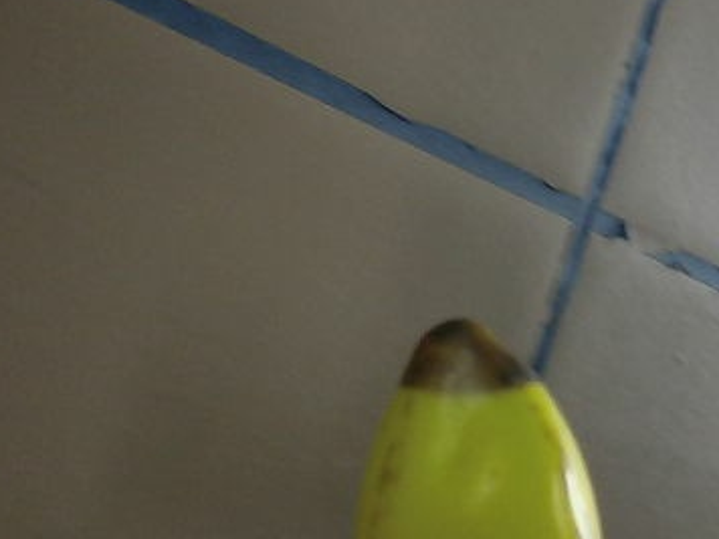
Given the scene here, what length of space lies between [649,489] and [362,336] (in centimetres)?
17.5

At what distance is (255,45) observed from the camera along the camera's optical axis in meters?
0.304

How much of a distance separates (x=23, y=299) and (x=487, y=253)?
17.0 cm

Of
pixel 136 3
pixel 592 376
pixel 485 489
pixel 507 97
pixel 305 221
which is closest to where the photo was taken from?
pixel 485 489

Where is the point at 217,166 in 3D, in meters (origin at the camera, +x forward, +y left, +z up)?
(0.306, 0.046, 0.034)

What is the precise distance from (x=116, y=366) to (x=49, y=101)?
85mm

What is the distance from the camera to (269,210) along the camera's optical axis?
12.50 inches

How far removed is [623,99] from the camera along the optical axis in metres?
0.383

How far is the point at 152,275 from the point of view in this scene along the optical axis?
0.303 meters

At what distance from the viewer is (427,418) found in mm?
144

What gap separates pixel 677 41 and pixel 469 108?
0.111 metres

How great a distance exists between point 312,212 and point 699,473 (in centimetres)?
24.4

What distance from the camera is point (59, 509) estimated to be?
303mm

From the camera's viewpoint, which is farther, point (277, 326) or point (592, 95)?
point (592, 95)

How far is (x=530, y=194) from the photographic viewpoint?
0.368m

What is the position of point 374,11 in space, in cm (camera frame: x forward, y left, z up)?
(32.2, -0.5, 9.0)

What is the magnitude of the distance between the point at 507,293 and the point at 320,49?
0.125 metres

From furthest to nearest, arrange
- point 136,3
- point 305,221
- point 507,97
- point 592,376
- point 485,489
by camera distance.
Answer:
point 592,376 > point 507,97 > point 305,221 > point 136,3 > point 485,489

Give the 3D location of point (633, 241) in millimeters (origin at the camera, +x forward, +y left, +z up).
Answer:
(400, -118, 12)

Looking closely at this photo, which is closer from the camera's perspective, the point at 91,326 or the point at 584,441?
the point at 91,326

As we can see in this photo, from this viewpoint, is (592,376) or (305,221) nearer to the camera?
(305,221)

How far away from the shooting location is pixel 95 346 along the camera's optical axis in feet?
0.981

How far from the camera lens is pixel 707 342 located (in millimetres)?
433
